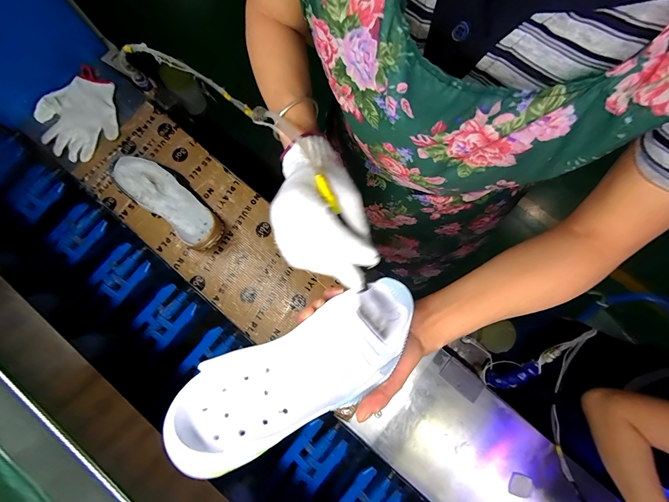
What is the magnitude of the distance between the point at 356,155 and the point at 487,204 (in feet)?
0.615

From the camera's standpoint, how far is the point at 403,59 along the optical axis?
193mm

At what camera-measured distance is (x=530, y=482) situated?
22.89 inches

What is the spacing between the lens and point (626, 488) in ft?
1.585

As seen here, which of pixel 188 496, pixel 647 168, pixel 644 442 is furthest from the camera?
pixel 188 496

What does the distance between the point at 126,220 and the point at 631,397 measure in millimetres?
1018

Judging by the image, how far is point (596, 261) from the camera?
317 mm

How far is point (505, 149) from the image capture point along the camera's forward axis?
22.6 centimetres

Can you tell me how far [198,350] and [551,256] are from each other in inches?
25.41

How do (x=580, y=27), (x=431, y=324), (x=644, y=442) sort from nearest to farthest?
1. (x=580, y=27)
2. (x=431, y=324)
3. (x=644, y=442)

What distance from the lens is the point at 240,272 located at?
642 millimetres

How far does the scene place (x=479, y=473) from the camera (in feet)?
1.944

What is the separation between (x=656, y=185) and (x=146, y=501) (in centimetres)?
81.1

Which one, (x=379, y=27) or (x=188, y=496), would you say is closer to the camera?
(x=379, y=27)

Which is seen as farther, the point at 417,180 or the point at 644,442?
the point at 644,442

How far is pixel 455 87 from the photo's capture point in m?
0.182

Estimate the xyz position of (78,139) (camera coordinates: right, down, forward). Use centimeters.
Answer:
(-58.1, -25.2, 69.1)

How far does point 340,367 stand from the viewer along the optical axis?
0.287 m

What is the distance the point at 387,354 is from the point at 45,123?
91.3 centimetres

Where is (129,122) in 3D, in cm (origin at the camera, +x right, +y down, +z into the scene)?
(-46.6, -29.2, 69.5)

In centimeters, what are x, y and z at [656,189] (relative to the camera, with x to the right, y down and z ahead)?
(24.3, -4.6, 23.1)

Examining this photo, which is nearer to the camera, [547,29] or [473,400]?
[547,29]

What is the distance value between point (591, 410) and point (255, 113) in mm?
777
